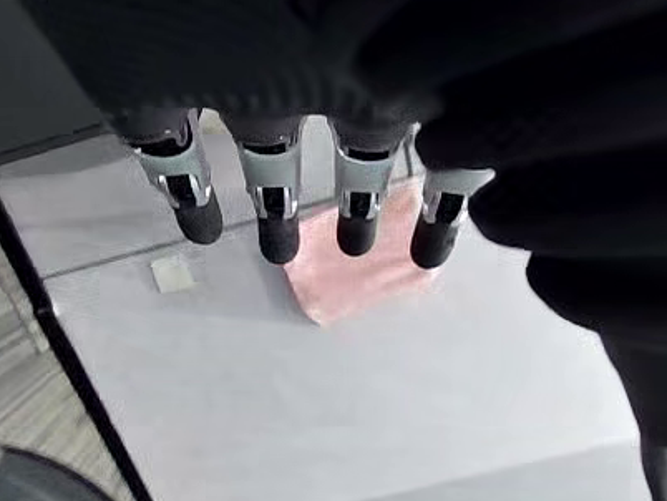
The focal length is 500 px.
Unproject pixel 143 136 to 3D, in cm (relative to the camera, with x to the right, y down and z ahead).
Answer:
(-4.8, -2.8, 13.7)

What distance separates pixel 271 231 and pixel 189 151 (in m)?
0.058

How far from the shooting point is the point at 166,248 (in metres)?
1.023

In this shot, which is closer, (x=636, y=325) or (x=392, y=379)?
(x=636, y=325)

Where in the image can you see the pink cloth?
(357, 269)

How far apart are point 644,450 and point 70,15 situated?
121 millimetres

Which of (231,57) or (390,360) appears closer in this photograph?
(231,57)

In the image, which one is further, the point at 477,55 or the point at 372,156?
the point at 372,156

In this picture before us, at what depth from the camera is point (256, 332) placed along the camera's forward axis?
3.403 ft

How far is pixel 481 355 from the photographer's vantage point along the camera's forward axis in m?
0.991

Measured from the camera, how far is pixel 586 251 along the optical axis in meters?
0.062

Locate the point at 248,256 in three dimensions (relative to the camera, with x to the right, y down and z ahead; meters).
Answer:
(-0.164, 0.015, 1.001)

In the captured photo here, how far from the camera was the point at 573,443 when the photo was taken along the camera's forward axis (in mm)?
1022

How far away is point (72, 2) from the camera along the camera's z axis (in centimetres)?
8.0

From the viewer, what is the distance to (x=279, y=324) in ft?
3.371

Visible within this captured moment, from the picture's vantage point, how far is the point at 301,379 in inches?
41.52

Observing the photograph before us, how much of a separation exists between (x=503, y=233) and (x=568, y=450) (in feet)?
3.827
